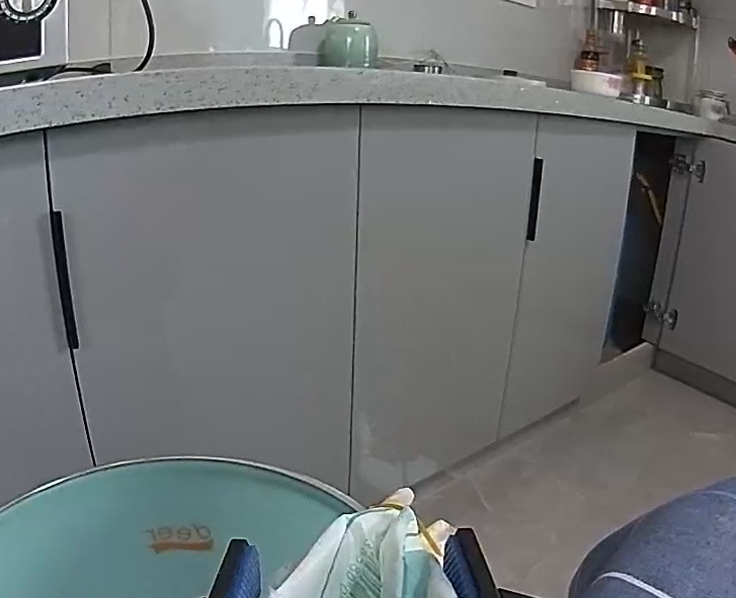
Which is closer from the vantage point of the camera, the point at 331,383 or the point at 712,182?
the point at 331,383

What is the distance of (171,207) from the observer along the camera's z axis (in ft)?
2.126

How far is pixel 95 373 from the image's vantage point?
0.640 metres

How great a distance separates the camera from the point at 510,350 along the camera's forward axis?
1.186 metres

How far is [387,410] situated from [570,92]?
0.643 metres

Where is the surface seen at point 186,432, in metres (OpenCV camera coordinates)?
(-0.226, 0.163, 0.745)

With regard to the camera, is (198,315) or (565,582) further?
(565,582)

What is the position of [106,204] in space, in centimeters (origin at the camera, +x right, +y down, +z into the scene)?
(-26.4, -10.3, 59.8)

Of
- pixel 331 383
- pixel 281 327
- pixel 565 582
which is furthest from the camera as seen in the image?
pixel 565 582

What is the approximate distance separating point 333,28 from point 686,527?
1274mm

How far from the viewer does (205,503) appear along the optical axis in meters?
0.313

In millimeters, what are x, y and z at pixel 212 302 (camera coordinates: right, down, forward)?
(-182, 1, 718)

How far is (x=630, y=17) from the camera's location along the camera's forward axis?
195.4 centimetres

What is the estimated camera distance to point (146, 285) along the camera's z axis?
0.655 m

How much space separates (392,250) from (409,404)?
28.1 cm

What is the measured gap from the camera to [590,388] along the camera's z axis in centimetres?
152.9

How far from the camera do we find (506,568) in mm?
1016

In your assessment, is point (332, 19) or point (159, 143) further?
point (332, 19)

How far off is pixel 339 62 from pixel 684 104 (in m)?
1.434

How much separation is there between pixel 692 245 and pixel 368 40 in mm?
1051

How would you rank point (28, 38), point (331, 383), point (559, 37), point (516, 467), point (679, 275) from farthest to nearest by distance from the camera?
1. point (559, 37)
2. point (679, 275)
3. point (516, 467)
4. point (331, 383)
5. point (28, 38)

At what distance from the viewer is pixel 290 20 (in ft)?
4.251

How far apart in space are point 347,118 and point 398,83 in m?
0.083
